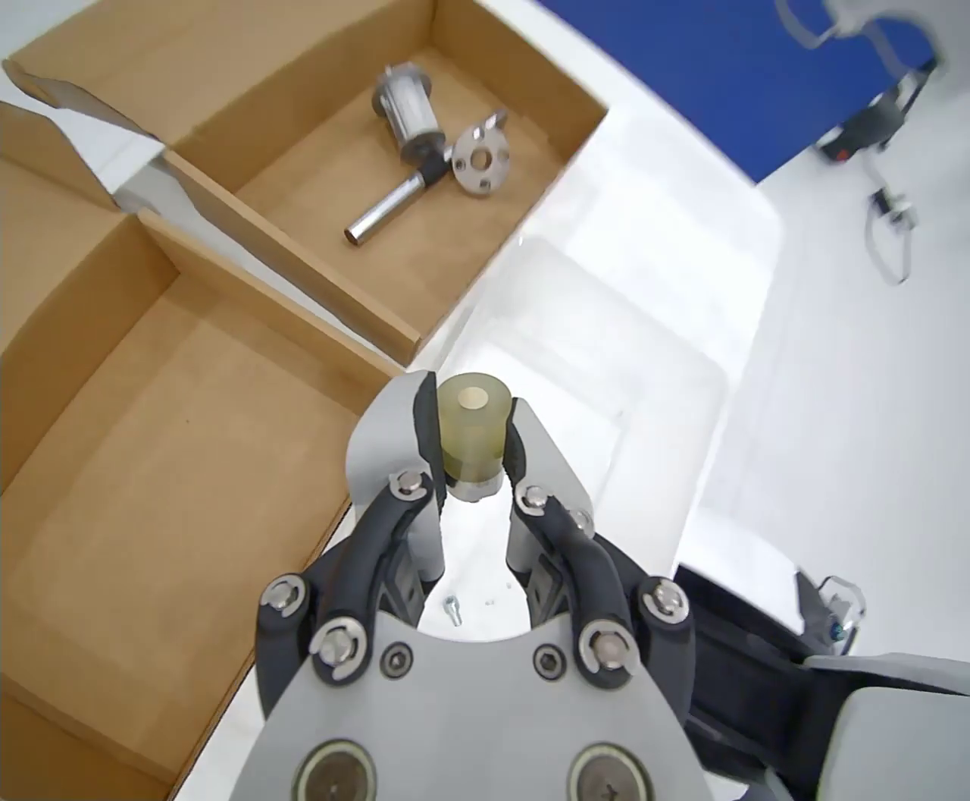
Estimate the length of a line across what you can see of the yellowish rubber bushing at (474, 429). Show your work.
Real size ≈ 4.7 cm
Edge pixels: (474, 372), (474, 501)
Size in the image = 501 - 372 = 129 px
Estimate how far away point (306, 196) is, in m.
0.309
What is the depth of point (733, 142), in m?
0.683
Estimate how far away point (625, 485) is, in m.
0.343
